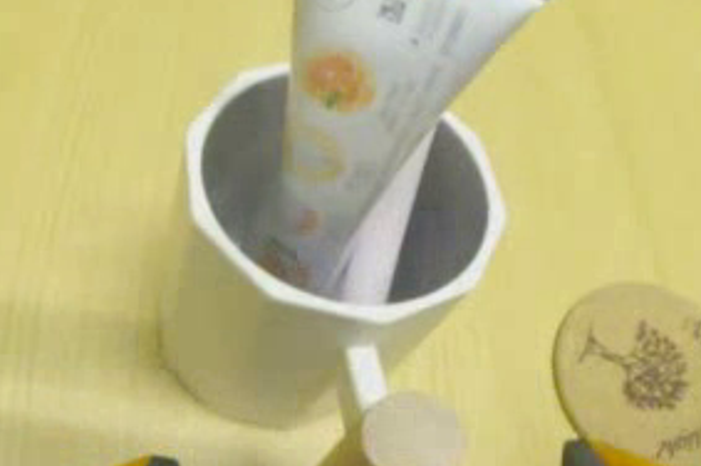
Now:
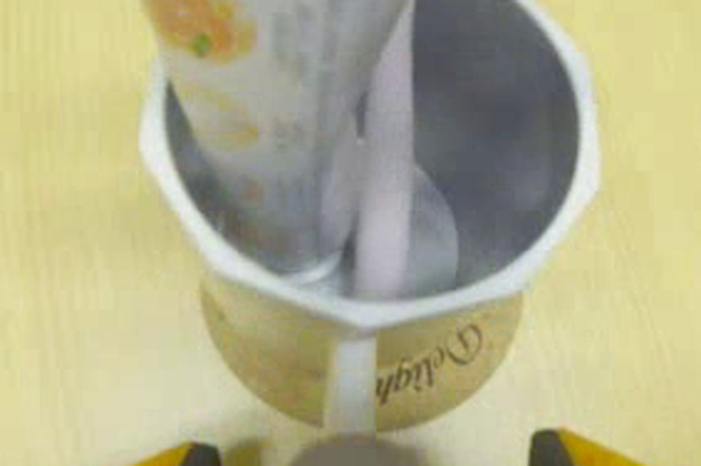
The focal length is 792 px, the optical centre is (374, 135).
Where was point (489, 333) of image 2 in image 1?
out of view
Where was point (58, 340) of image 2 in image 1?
[456, 390]
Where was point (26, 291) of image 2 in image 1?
[431, 349]
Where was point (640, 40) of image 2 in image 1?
out of view
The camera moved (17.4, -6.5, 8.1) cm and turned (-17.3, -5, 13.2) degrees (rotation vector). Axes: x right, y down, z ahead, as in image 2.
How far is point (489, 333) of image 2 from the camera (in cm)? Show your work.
In image 1: out of view, so can't triangulate
Depth by eye ≈ 24.5 cm
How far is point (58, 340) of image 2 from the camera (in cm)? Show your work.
In image 1: (456, 390)
Lens distortion: too large to triangulate
Depth by eye ≈ 23.0 cm
